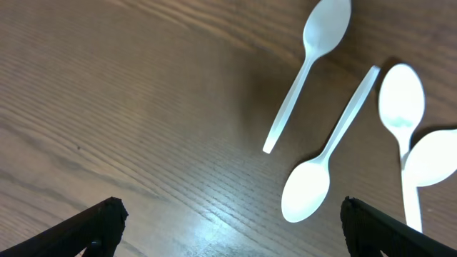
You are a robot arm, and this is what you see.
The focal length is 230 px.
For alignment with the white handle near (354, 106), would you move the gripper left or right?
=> Right, judging by the image.
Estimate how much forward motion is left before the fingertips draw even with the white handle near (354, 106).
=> Something like 0.14 m.
